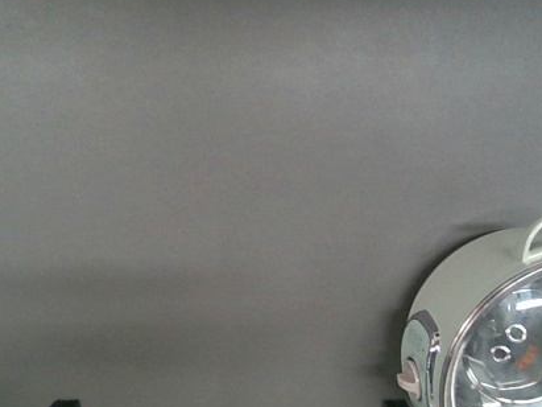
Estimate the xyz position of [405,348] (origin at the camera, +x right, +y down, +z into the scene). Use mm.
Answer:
(139, 149, 521)

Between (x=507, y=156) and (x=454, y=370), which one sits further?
(x=507, y=156)

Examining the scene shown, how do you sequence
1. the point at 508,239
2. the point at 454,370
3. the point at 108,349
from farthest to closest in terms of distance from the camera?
1. the point at 108,349
2. the point at 508,239
3. the point at 454,370

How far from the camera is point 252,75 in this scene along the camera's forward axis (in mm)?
539

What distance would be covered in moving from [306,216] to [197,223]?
12.0 cm

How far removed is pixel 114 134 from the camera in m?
0.543

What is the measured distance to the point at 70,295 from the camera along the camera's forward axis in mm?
565

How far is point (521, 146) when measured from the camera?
556mm

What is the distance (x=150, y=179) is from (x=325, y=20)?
9.63 inches

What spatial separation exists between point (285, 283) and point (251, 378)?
0.399 feet

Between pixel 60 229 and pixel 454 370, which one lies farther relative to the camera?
pixel 60 229

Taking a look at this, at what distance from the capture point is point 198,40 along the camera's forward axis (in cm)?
53.4

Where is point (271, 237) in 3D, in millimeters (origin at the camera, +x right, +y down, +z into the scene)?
(0, 38, 562)

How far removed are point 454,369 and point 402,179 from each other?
20.6 centimetres

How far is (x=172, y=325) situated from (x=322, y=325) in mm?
172

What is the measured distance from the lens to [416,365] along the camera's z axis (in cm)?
48.9

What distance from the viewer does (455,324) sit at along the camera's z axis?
1.483ft

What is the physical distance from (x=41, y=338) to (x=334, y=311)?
0.339 metres

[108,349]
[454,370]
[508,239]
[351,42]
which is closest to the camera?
[454,370]

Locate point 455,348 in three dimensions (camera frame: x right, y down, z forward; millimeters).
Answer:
(162, 128, 445)

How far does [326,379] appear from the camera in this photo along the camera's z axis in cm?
58.6

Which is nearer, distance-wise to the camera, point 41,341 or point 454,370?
point 454,370

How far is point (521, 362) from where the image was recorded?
429 mm
